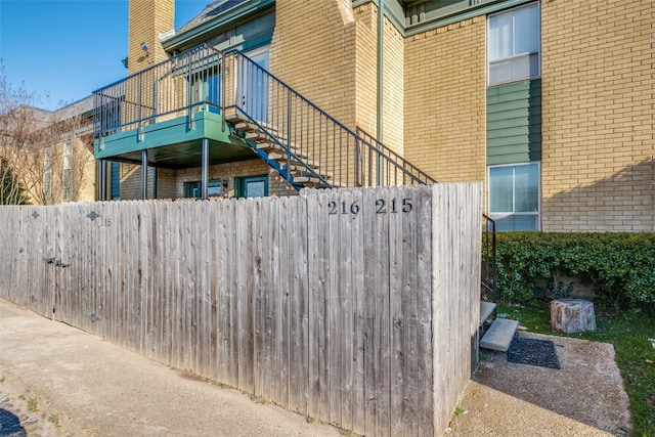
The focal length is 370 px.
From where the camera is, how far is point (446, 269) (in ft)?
10.1

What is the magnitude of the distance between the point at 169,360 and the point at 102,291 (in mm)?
1766

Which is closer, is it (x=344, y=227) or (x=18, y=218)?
(x=344, y=227)

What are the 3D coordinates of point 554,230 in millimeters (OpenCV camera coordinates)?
(4431, 240, 7312)

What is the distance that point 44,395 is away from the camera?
3.65 metres

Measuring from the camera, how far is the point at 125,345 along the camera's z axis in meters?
4.99

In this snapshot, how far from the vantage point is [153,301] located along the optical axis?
4.67 metres

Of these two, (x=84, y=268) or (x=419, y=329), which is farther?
(x=84, y=268)

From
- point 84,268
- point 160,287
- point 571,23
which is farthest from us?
point 571,23

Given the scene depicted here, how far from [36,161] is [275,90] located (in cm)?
990

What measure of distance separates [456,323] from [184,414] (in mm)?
2553

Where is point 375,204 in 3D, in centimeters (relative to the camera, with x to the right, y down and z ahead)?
(38, -11, 299)

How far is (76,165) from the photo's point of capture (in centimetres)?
1337

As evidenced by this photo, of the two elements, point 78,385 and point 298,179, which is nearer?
point 78,385

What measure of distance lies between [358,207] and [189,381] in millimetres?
2698

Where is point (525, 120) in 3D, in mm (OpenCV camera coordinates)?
(4110, -2039, 7766)

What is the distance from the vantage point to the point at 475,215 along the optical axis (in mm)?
4273

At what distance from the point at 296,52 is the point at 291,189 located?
3.15 m

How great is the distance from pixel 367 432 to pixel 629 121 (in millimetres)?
7198

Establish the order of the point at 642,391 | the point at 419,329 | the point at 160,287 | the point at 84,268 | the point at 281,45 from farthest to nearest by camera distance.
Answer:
the point at 281,45, the point at 84,268, the point at 160,287, the point at 642,391, the point at 419,329

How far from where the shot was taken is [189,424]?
3154mm

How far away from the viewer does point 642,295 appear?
5.64 meters

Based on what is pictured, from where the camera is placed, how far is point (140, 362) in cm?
452
